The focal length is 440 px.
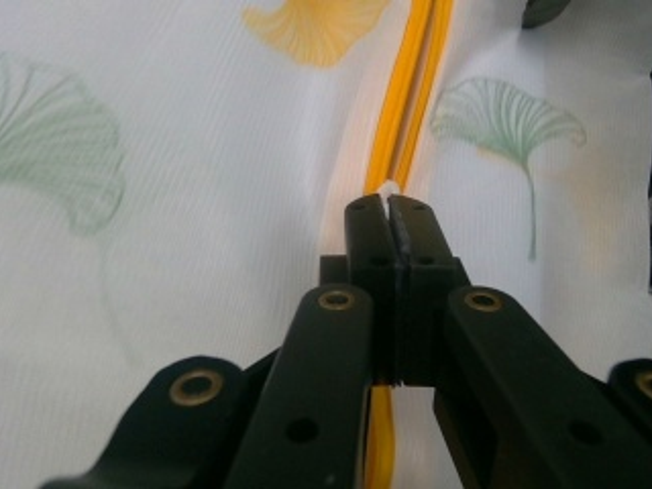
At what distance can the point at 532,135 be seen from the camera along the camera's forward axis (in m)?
0.139

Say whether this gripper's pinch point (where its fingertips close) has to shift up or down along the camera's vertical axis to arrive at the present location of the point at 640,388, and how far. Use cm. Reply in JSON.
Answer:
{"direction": "down", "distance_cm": 1.7}

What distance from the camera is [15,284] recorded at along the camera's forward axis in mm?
105

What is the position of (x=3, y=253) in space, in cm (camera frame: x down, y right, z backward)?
(0.2, -7.5, -10.7)

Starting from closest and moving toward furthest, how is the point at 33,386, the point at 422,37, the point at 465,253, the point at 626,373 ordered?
the point at 626,373 < the point at 33,386 < the point at 465,253 < the point at 422,37

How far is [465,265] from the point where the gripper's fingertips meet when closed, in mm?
23

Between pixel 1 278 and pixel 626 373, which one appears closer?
pixel 626 373

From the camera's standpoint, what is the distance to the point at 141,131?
0.121 m

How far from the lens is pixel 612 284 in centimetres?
12.5

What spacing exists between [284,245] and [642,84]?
0.144 meters

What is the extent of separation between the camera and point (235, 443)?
0.057 metres

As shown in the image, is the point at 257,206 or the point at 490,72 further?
the point at 490,72

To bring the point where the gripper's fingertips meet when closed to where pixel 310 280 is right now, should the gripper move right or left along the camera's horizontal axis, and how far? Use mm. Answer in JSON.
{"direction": "left", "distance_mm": 21}

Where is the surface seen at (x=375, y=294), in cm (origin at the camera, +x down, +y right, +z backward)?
(0.9, 0.9, -8.1)

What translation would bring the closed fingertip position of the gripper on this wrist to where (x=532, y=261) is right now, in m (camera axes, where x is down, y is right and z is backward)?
(0.003, 0.042, -0.013)

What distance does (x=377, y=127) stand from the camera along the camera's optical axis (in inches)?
5.11

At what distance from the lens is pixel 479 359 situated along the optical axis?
0.060 m

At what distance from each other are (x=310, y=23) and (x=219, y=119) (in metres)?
0.046

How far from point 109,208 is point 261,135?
0.044 metres

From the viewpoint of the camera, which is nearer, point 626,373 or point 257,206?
point 626,373

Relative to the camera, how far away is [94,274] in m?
0.108

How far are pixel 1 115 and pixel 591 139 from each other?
175mm

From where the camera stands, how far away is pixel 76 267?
108 millimetres

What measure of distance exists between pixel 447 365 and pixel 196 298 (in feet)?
0.203

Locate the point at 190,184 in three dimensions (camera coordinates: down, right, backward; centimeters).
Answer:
(-1.6, -3.5, -11.8)

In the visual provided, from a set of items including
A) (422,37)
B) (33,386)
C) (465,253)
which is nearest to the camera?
(33,386)

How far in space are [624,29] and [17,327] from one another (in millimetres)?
212
